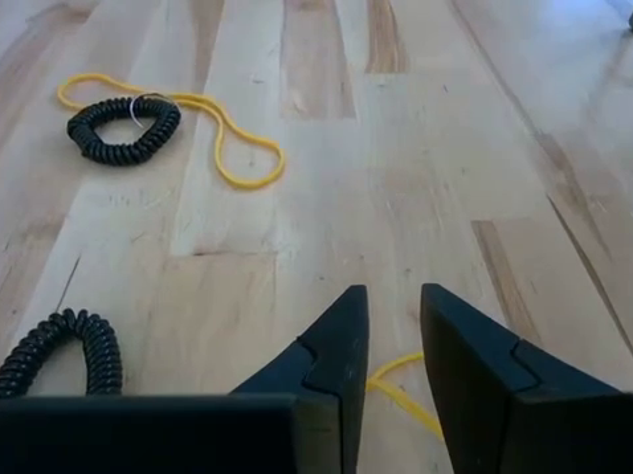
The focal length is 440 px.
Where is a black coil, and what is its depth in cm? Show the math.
Location: (113, 154)
Endpoints: (69, 135), (175, 129)
Apparent size = sqrt((175 - 69)^2 + (135 - 129)^2) = 106 px
True size ≈ 4.9 cm
Distance from the camera = focal length * true size / apparent size = 440 * 4.9 / 106 = 20.3 cm
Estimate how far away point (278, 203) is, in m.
0.20
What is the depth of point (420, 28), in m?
0.32
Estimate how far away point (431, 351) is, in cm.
9.5
